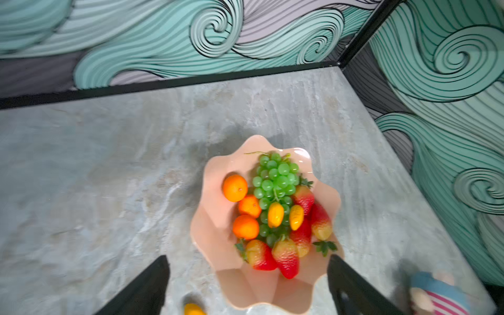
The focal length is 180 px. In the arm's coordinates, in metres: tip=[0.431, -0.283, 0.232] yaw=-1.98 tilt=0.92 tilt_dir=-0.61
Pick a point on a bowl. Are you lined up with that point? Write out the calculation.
Bowl: pixel (215, 215)
Where the gripper would land if lowered straight down: (214, 255)
Gap right in the picture ~ -0.001 m
Gap up in the picture ~ 0.054 m
Picture right, in the arm's axes = (cos(yaw), sin(yaw)) = (cos(-1.98), sin(-1.98)) = (-0.398, -0.917)
Picture up, in the arm's axes = (-sin(yaw), cos(yaw)) = (0.917, -0.398)
Move = gap right * picture right + gap up * picture up = -0.001 * (-0.398, -0.917) + 0.054 * (0.917, -0.398) = (0.050, -0.021) m
Goal = tip + move = (0.431, -0.283) + (0.050, -0.021) = (0.481, -0.304) m
Length of the move = sqrt(0.050**2 + (-0.021)**2) = 0.054 m
Lined up (within 0.02 m)? 0.054 >= 0.02, so no
